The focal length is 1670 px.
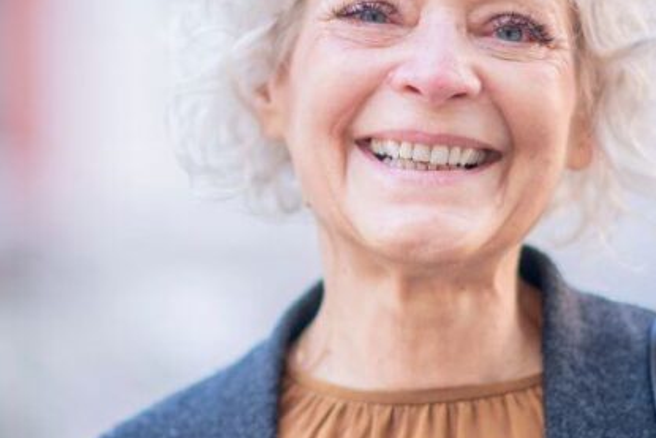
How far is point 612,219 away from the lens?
7.33ft

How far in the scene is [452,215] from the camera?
189cm

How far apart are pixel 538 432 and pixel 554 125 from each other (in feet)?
1.21

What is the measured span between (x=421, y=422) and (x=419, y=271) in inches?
7.5

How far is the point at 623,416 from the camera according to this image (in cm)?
195

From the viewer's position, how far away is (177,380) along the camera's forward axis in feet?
41.1

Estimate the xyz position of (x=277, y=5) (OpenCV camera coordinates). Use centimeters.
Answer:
(-6, -26, 205)

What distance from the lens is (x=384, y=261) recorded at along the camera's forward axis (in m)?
1.97

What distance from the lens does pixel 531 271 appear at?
7.08ft

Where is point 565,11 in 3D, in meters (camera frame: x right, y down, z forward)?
(0.28, -0.24, 1.96)

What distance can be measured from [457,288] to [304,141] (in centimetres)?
25

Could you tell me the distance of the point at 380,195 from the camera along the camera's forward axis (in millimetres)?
1911

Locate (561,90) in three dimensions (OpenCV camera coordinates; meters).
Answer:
(0.27, -0.15, 1.95)

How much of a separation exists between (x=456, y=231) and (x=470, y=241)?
2 cm

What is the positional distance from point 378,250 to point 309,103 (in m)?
0.20

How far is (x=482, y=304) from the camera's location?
2.03m

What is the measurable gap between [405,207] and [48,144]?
14.8 m

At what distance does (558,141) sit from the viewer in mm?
1947
